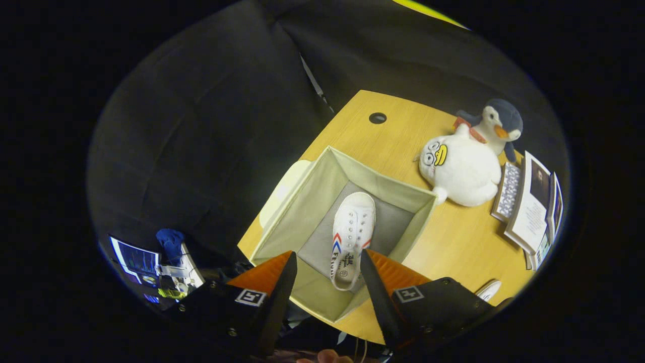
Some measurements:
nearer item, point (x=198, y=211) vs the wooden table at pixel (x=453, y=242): the wooden table at pixel (x=453, y=242)
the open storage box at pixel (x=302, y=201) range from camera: 11.4in
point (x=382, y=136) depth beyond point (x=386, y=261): 13.4in
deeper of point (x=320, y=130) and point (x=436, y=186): point (x=320, y=130)
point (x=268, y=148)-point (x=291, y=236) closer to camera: point (x=291, y=236)
